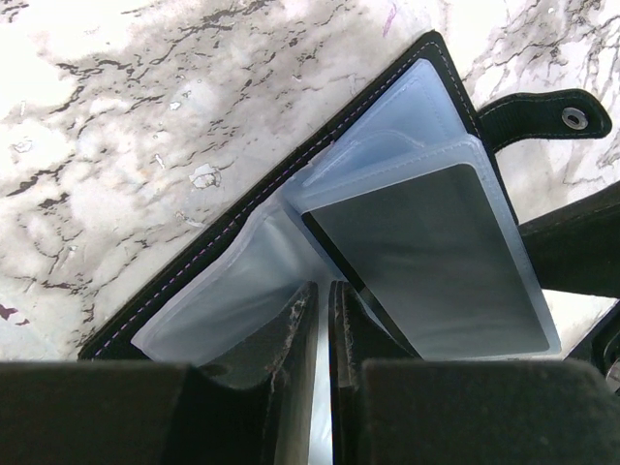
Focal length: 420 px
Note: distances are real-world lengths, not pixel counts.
distance between point (x=452, y=196) and point (x=502, y=205):
13 millimeters
Euclidean distance point (x=600, y=46) to point (x=391, y=301):
174 millimeters
closer to camera (point (x=502, y=205) vs point (x=479, y=119)):
point (x=502, y=205)
depth to point (x=391, y=301):
148 millimeters
